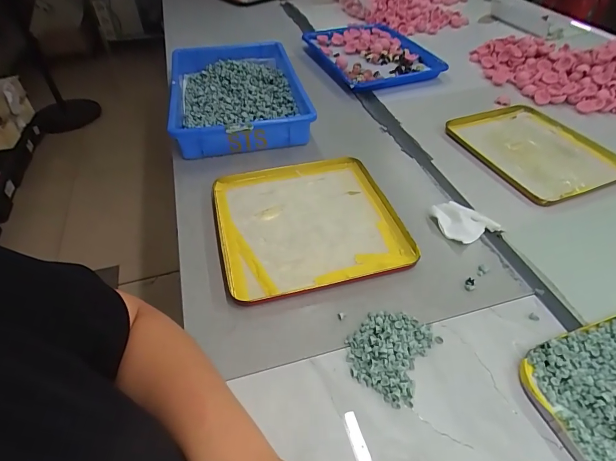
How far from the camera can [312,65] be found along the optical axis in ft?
3.39

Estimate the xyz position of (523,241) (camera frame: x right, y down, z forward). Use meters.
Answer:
(0.306, 0.015, 0.529)

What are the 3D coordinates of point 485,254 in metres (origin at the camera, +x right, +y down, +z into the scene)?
(0.229, 0.031, 0.481)

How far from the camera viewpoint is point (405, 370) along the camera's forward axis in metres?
0.37

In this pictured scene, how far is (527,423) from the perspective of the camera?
1.106ft

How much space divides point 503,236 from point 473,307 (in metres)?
0.14

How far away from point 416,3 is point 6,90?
87.69 inches

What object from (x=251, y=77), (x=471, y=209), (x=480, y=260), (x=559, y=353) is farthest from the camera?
(x=251, y=77)

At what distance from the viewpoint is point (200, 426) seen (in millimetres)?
254

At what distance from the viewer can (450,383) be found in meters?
0.36

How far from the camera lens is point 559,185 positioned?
0.57 m

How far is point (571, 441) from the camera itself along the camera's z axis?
319mm

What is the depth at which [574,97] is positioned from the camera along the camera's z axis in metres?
0.75

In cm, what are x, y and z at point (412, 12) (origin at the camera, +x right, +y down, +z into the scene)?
(30.6, -64.0, 109.3)

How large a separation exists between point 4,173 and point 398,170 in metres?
2.25

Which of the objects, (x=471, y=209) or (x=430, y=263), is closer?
(x=430, y=263)

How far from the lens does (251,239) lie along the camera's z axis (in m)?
0.51

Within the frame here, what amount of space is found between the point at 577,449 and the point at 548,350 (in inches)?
3.42

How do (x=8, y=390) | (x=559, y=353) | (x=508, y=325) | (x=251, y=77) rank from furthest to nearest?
(x=251, y=77)
(x=508, y=325)
(x=559, y=353)
(x=8, y=390)

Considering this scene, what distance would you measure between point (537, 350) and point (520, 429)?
0.08 metres

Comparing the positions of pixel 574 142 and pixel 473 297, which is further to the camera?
pixel 574 142

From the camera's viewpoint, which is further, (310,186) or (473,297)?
(310,186)

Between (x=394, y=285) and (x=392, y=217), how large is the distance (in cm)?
11.1
